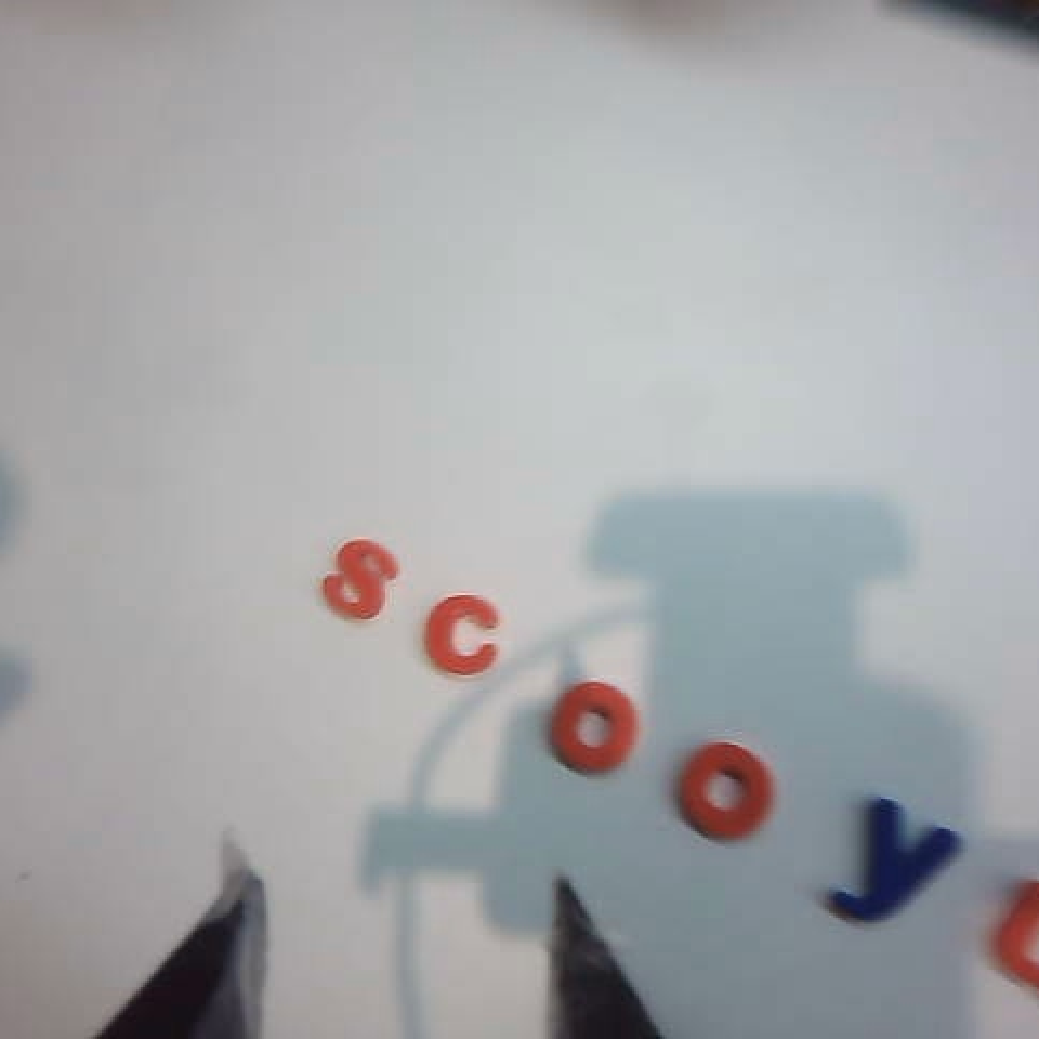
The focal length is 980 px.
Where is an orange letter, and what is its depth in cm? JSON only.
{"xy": [364, 563], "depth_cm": 31.5}
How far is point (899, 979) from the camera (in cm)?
26.4
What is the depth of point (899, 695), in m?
0.281
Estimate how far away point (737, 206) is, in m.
0.330
